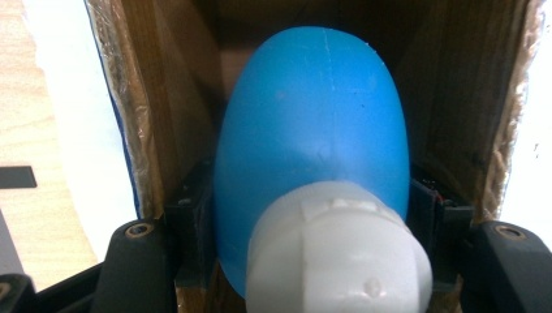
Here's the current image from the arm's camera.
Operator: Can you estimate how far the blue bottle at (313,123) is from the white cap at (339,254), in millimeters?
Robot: approx. 33 mm
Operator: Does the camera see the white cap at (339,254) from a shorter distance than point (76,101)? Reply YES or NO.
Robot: YES
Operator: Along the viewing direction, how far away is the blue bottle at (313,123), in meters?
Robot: approx. 0.071 m
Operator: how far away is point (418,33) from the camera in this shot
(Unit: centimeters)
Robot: approx. 10.7 cm
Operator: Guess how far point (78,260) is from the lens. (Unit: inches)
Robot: approx. 10.9 in
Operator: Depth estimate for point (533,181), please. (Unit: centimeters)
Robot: approx. 26.5 cm
